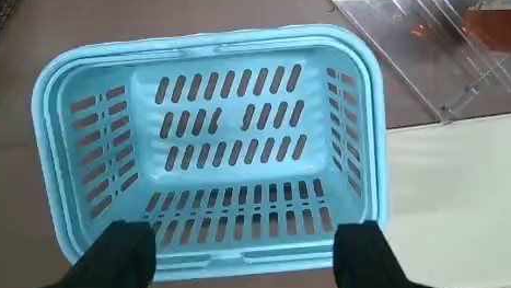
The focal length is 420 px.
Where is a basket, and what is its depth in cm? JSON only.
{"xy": [209, 49], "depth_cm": 38.4}
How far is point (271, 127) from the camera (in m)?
0.568
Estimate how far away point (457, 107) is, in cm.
56.4
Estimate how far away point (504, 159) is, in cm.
57.5
